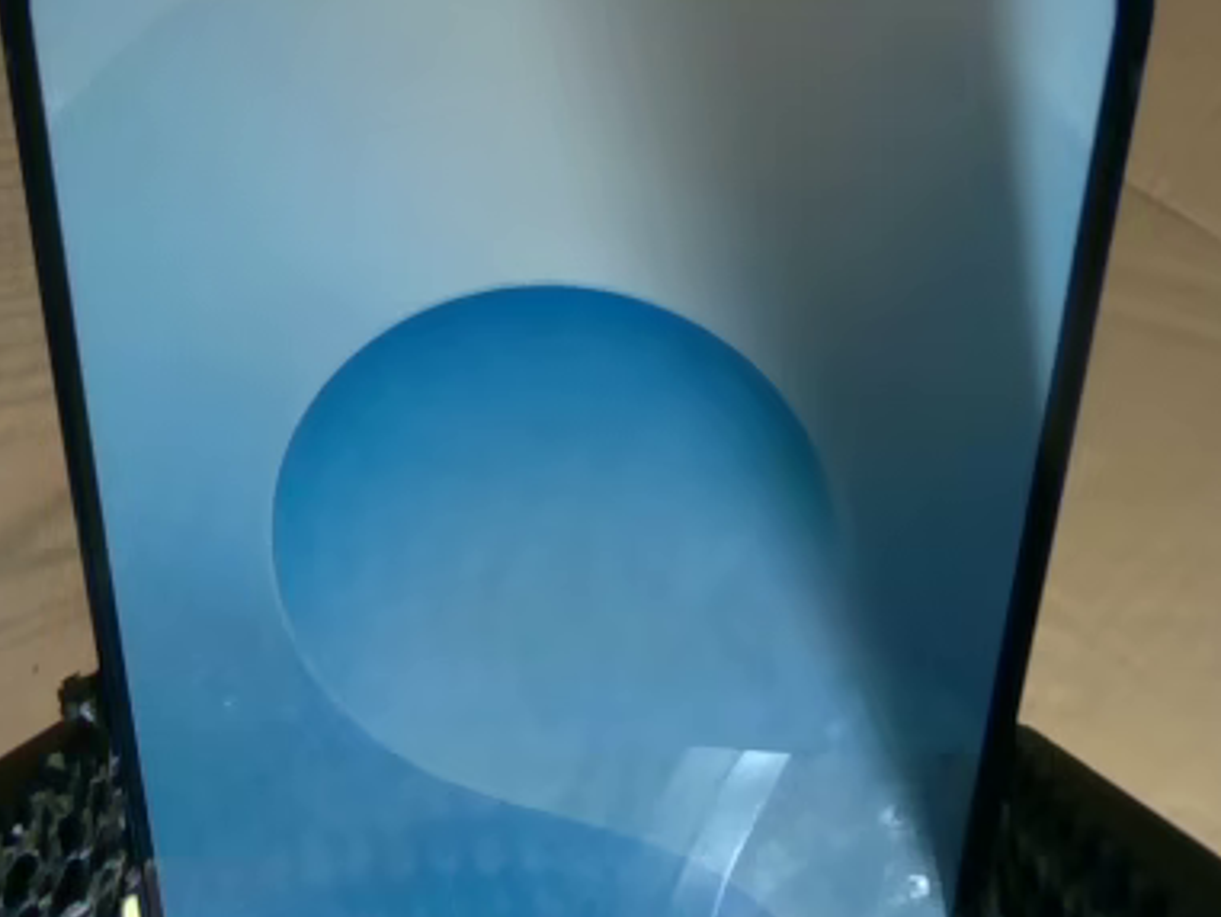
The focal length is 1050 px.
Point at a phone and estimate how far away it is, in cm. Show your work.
Pixel: (575, 161)
Edges: (62, 413), (1072, 419)
Span in the image = sqrt((1072 - 62)^2 + (419 - 413)^2) = 1010 px
Physical span: about 7.0 cm
Depth = focal length * physical span / span in the image = 1050 * 7.0 / 1010 = 7.3 cm
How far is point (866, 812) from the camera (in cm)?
8.1
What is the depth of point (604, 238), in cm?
6.9
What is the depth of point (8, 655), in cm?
32.5
